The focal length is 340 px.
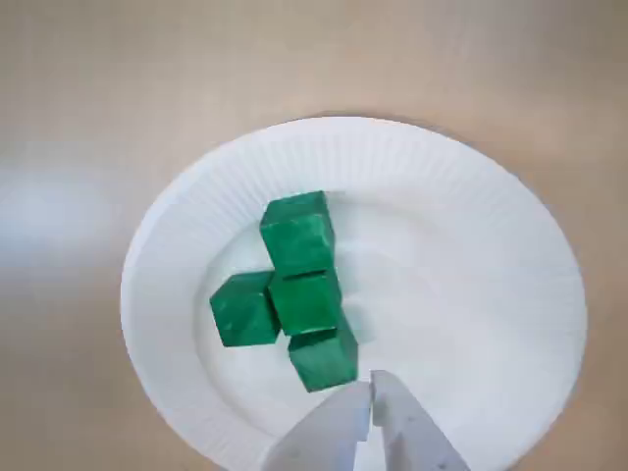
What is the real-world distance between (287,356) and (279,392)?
0.02 m

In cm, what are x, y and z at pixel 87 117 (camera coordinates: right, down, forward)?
(-7.2, -5.1, 12.4)

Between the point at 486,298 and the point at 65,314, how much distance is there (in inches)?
6.90

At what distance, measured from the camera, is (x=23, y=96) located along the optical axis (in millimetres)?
124

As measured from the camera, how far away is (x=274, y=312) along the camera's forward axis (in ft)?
0.40

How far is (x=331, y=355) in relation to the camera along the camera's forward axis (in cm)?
11.8

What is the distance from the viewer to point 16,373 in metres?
0.17

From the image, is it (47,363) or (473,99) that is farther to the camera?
(47,363)

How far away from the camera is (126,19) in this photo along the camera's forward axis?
113mm

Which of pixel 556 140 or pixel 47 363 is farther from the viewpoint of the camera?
pixel 47 363

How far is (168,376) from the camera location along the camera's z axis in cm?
15.5

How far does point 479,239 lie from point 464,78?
5.4cm

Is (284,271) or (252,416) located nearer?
(284,271)

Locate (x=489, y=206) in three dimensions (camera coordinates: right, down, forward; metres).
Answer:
(0.067, -0.017, 0.113)

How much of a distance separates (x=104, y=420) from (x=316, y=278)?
0.452 feet

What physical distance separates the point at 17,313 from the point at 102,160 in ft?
0.28

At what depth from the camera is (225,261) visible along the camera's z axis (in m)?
0.14

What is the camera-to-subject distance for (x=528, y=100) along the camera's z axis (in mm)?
111

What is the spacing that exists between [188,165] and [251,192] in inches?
1.02

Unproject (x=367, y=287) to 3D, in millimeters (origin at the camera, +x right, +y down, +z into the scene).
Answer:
(33, 12, 137)

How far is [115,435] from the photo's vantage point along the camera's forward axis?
0.565 ft
